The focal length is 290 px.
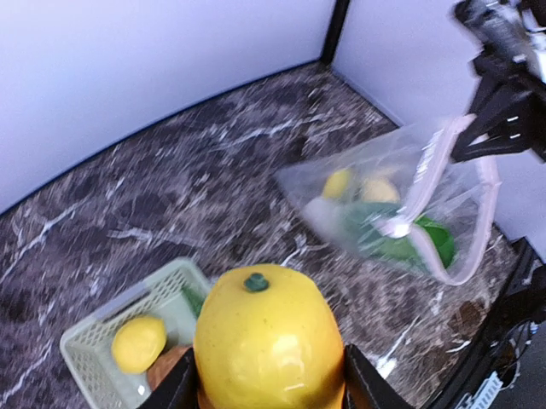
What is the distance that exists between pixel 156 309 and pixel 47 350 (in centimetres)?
20.4

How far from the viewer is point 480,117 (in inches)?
7.11

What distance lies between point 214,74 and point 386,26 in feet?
1.413

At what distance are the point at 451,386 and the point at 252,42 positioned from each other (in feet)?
2.561

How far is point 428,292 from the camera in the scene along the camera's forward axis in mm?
436

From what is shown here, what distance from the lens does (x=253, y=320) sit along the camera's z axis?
0.073 meters

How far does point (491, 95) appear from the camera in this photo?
174 millimetres

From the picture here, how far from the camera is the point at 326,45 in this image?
0.730 meters

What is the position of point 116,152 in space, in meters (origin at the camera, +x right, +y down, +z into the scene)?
(-0.293, -0.105, 0.518)

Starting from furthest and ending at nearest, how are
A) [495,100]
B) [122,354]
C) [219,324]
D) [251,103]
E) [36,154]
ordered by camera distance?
1. [251,103]
2. [36,154]
3. [122,354]
4. [495,100]
5. [219,324]

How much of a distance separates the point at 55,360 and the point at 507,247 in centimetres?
89.3

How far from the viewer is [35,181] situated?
46.3 cm

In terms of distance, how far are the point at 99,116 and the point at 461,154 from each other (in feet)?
1.865

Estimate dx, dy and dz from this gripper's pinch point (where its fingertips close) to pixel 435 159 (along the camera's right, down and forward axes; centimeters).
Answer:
(12.6, -8.9, 10.2)

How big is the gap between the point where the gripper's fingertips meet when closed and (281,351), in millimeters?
28

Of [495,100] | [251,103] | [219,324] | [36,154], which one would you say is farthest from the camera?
[251,103]

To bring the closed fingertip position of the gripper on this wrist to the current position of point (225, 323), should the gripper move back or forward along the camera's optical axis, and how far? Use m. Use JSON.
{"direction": "back", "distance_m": 0.017}

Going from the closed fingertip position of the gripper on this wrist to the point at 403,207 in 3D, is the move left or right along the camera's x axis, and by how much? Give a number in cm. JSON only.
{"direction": "right", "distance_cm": 10.0}

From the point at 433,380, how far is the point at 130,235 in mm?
548

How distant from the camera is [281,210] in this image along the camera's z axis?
49.0cm

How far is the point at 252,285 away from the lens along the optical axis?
82 mm

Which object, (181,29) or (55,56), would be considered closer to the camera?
(55,56)

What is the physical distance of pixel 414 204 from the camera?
0.643ft

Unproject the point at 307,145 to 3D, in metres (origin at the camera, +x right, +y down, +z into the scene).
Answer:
(0.083, -0.119, 0.570)

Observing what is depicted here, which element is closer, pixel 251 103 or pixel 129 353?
pixel 129 353

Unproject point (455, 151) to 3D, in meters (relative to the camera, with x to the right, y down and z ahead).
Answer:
(0.156, -0.045, 0.204)

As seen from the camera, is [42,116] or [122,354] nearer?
[122,354]
